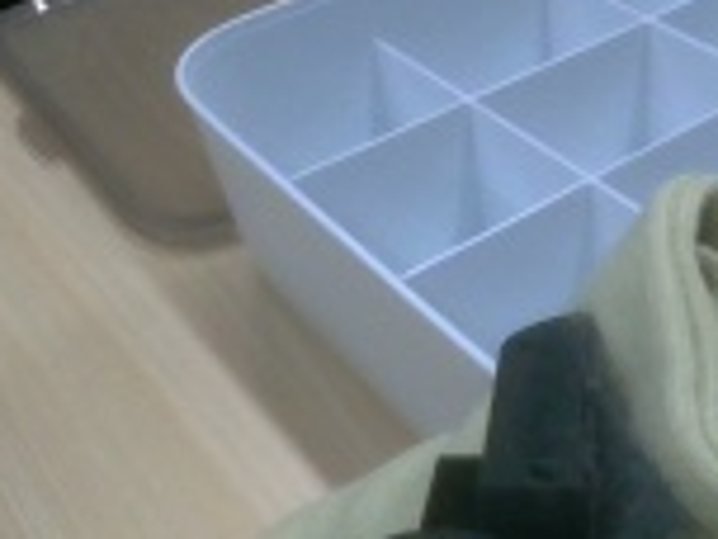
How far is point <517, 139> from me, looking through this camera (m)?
0.326
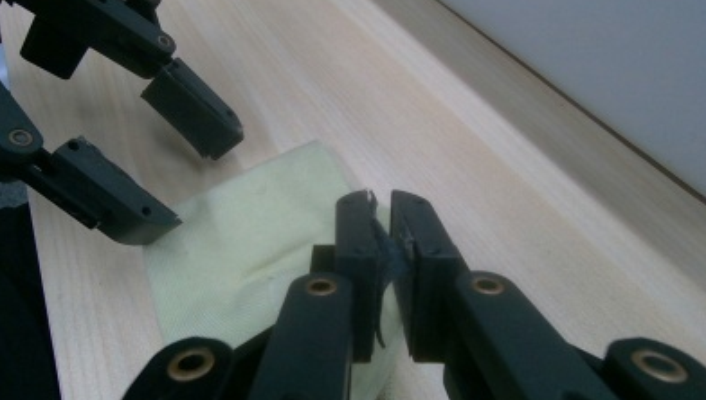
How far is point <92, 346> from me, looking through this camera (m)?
0.141
